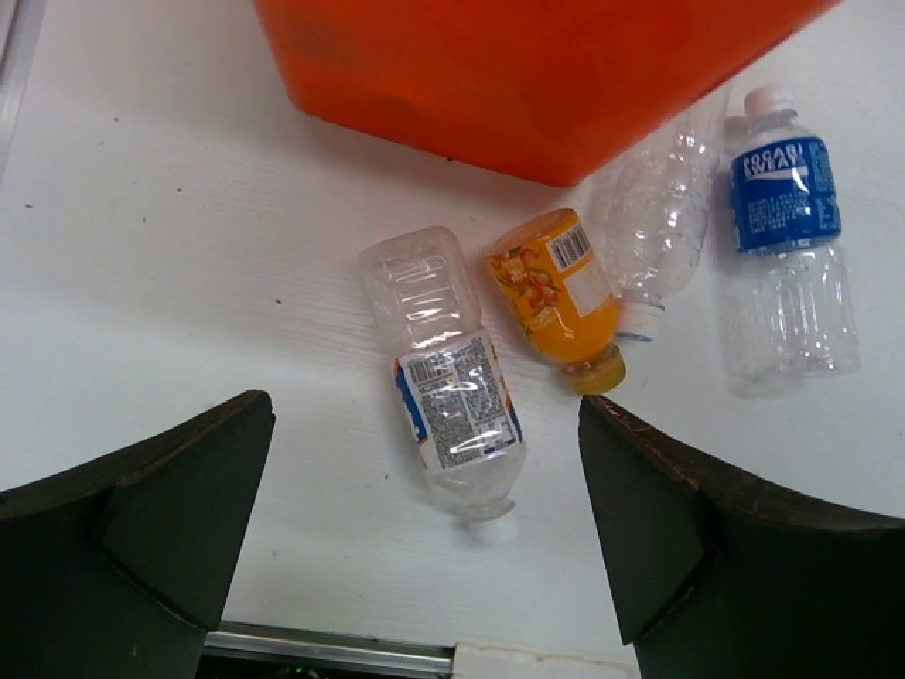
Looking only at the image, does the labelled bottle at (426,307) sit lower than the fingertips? No.
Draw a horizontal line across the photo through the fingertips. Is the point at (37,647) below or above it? Below.
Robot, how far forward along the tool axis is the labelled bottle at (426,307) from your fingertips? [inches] 5.5 inches.
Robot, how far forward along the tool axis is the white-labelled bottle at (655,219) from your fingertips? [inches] 8.5 inches.
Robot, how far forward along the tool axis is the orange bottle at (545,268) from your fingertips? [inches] 6.3 inches.
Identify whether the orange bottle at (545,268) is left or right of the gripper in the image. Right.
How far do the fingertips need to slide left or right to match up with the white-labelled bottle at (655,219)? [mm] Right 145 millimetres.
